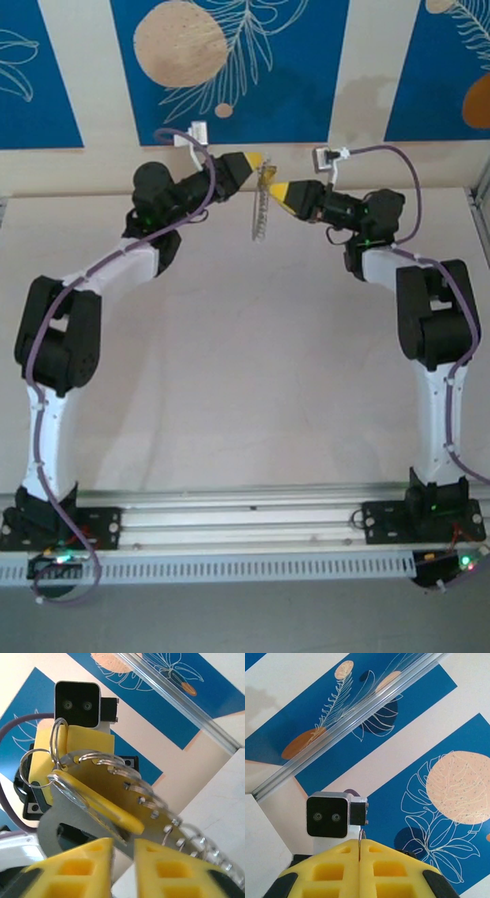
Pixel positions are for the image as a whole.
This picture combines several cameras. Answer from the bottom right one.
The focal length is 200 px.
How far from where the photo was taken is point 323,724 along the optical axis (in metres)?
0.595

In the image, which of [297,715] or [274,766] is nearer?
[297,715]

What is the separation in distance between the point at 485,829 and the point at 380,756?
1.331 feet

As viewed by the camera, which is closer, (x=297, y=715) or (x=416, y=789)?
(x=297, y=715)

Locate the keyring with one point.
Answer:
[361, 835]

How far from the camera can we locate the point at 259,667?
28.3cm

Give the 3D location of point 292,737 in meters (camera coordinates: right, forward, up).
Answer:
(-0.203, 0.531, 0.101)

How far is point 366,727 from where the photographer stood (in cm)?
68.3

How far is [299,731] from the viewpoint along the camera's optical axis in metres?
0.529

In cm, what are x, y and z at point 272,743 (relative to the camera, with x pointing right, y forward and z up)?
(-23.7, 48.5, 8.1)

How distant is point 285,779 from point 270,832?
0.187 metres

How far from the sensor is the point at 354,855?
7.4 centimetres

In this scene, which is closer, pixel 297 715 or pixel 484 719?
pixel 297 715

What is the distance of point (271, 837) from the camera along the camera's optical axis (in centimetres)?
57.2

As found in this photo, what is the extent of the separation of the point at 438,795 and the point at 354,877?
644mm

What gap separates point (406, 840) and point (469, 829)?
0.203m

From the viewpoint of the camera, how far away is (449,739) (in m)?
0.667

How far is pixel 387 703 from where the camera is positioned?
68.2 cm
